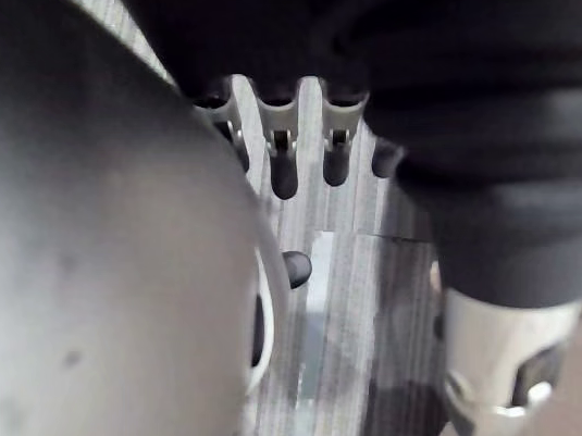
Input: which is deeper point (310, 253) or point (401, 120)
Answer in a sentence.
Output: I'd go with point (310, 253).
Input: Compute the norm of the vector from point (160, 361) to point (137, 428). In centimetres, please. Answer in a sentence.
Output: My estimate is 1.5cm.
Input: From the camera, how far is point (137, 428) (centimetres)? Tell me briefly.
Output: Roughly 7.6cm.
Input: Tell me the distance between the camera and point (58, 194). In centimetres, please. Tell me briefly.
Output: 7.0cm from the camera.
